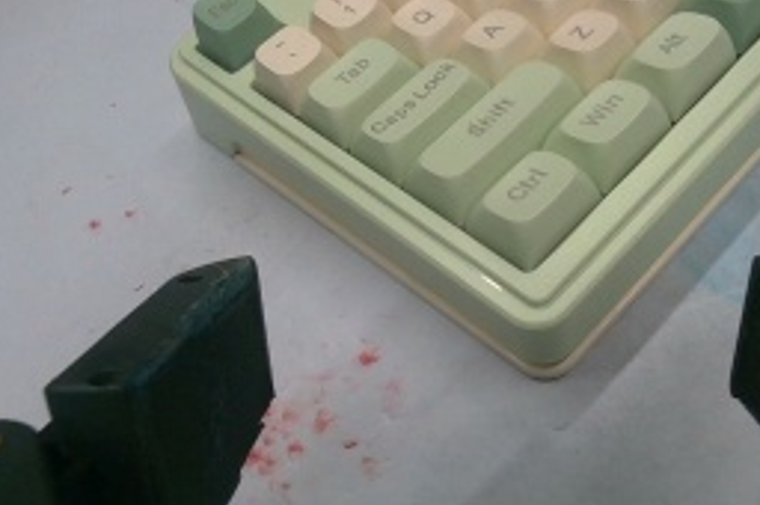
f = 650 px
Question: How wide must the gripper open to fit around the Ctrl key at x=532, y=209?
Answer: Close to 2.2 cm.

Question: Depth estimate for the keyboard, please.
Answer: Depth: 13.3 cm.

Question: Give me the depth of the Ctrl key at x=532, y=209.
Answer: It's roughly 12.3 cm from the lens.

